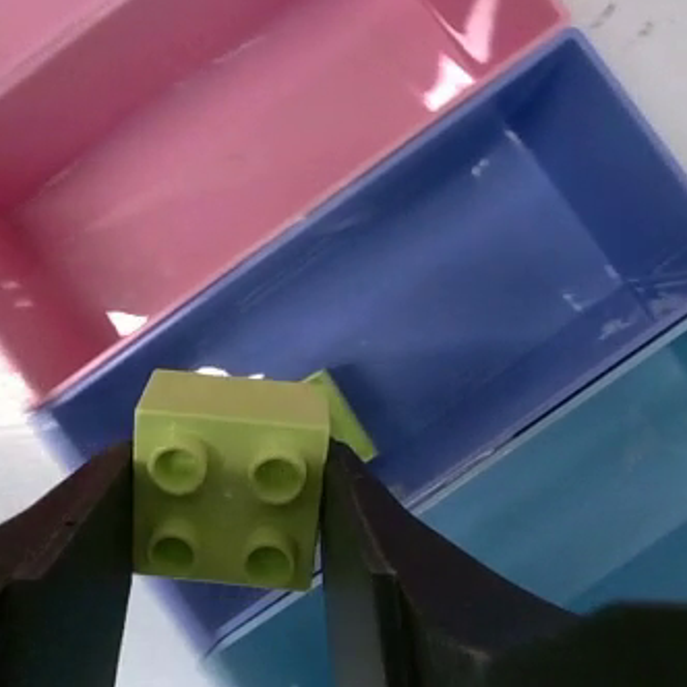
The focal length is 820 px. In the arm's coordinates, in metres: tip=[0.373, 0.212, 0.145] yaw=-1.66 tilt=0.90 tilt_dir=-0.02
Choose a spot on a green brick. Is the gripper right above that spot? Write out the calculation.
Green brick: pixel (228, 447)
Where the gripper would land: (226, 462)
Offset right in the image: about 0.003 m
Offset up in the image: about 0.003 m
Image right, in the arm's axes = (cos(yaw), sin(yaw)) = (cos(-1.66), sin(-1.66)) = (-0.089, -0.996)
Image up, in the arm's axes = (-sin(yaw), cos(yaw)) = (0.996, -0.089)
Move = offset right * image right + offset up * image up = 0.003 * (-0.089, -0.996) + 0.003 * (0.996, -0.089) = (0.003, -0.003) m
New position = tip + move = (0.373, 0.212) + (0.003, -0.003) = (0.376, 0.209) m
Distance to move = sqrt(0.003^2 + (-0.003)^2) = 0.004 m
Lined up (within 0.02 m)? 0.004 < 0.02, so yes
